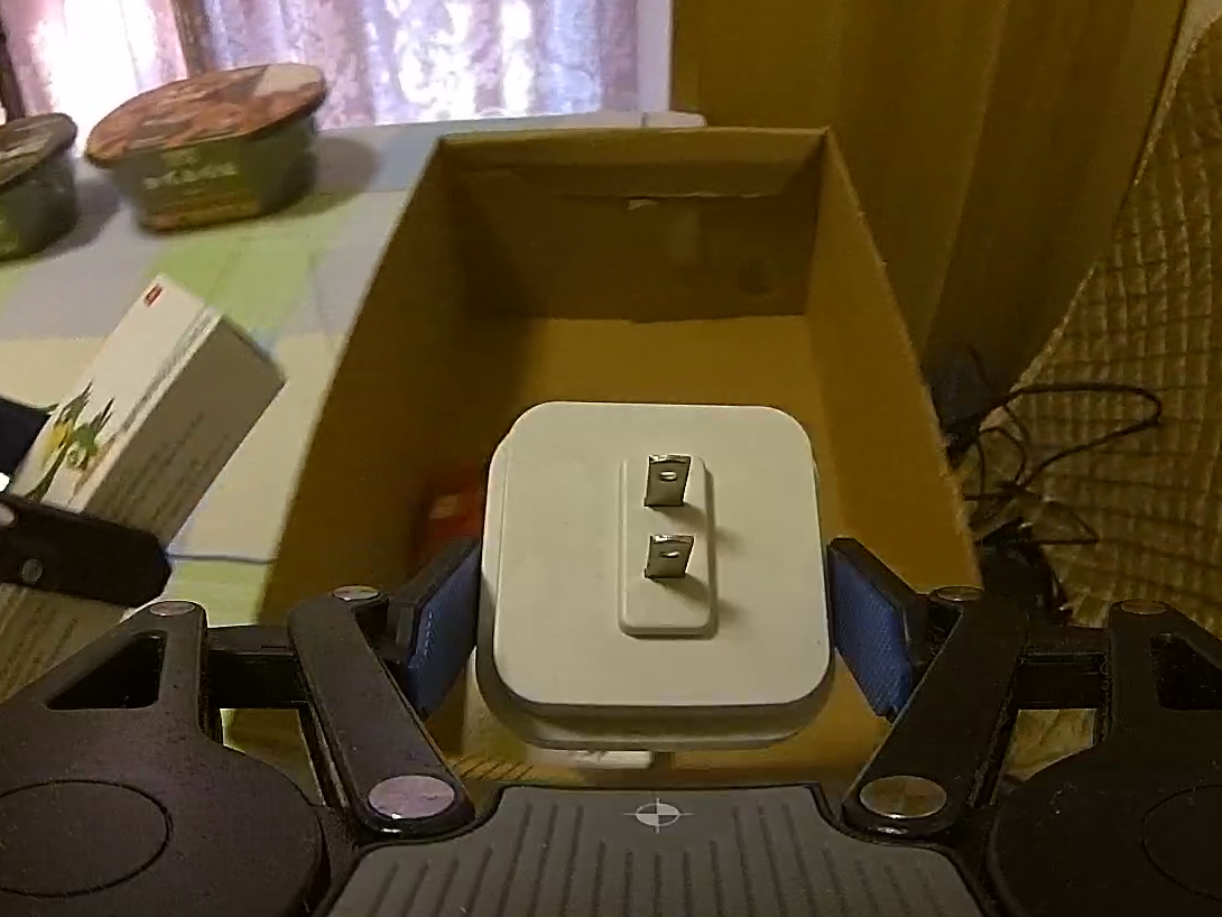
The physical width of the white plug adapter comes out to 2.0 in.
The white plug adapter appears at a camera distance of 4.6 in.
